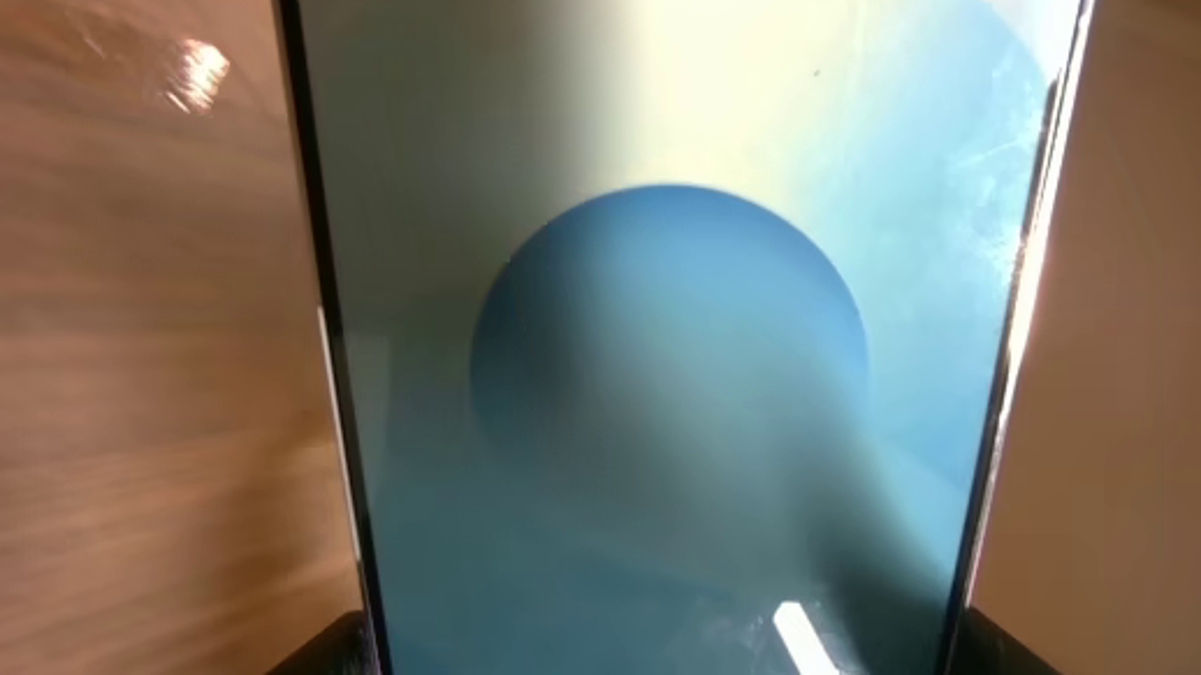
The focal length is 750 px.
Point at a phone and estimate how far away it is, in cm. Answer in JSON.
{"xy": [682, 175], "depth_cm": 7.1}
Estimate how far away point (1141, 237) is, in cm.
76.9
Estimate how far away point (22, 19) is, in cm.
16.8
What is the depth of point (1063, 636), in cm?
83.0
